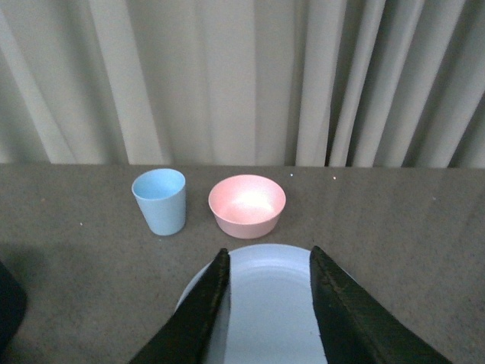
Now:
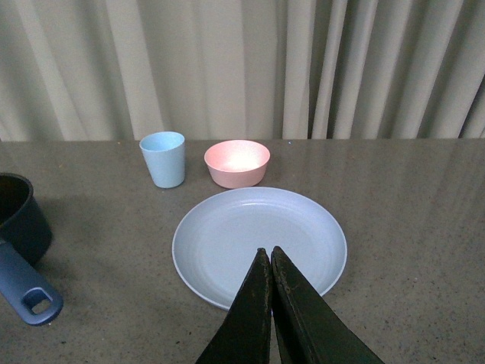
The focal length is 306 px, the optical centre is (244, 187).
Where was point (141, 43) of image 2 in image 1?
[135, 60]
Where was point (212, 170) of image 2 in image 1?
[218, 218]
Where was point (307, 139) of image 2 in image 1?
[325, 167]
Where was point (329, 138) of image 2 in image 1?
[348, 164]
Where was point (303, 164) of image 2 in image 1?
[321, 201]
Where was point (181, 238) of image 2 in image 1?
hidden
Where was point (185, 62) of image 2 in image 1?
[187, 80]
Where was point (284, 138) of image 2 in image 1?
[299, 164]
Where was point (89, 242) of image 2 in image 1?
[71, 315]
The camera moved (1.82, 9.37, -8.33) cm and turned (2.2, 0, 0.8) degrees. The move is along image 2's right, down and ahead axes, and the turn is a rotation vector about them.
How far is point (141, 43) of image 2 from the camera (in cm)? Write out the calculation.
Same point in image 1: (135, 60)
Lens distortion: small
Corrected for the turn = (135, 60) rotated by (-2.2, 0, -0.8) degrees = (135, 75)
Shift in y = 75 - 43 = 32 px
Pixels from centre = 75 - 187 = -112 px
Depth = (focal length · move down - pixels from centre · move ahead) / shift = (306 · 9.37 - (-112) · (-8.33)) / 32 = (2867.22 - 932.96) / 32 = 1934.26 / 32 = 60.4 cm
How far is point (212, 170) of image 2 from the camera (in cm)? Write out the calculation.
Same point in image 1: (218, 218)
Lens distortion: small
Corrected for the turn = (218, 218) rotated by (-2.2, 0, -0.8) degrees = (218, 230)
Shift in y = 230 - 170 = 60 px
Pixels from centre = 230 - 187 = 43 px
Depth = (focal length · move down - pixels from centre · move ahead) / shift = (306 · 9.37 - 43 · (-8.33)) / 60 = (2867.22 - (-358.19)) / 60 = 3225.41 / 60 = 53.8 cm
